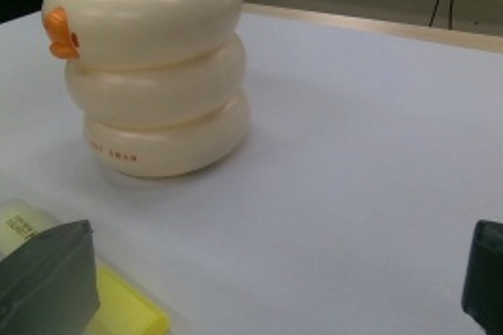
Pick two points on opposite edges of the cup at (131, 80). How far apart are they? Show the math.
True size ≈ 9.2 cm
Opposite edges: (65, 80), (242, 80)
Apparent size = 242 - 65 = 177 px
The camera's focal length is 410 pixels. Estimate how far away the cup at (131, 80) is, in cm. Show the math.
Distance = focal length × true size / apparent size = 410 × 9.2 / 177 = 21.3 cm
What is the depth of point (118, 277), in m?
0.169
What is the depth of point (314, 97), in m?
0.300
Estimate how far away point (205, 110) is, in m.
0.215
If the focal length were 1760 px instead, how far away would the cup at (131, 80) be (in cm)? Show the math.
Distance = focal length × true size / apparent size = 1760 × 9.2 / 177 = 91.5 cm
